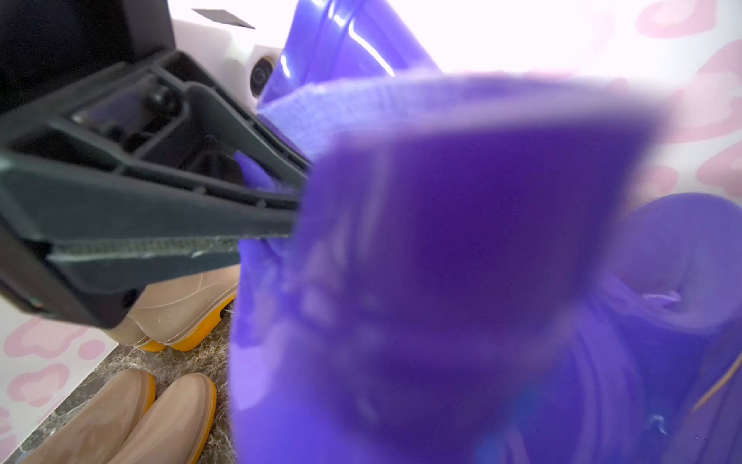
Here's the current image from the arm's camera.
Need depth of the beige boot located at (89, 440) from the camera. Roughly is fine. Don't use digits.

two hundred ninety-five millimetres

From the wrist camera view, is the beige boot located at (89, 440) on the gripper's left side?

yes

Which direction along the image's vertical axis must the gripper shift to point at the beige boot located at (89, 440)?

down

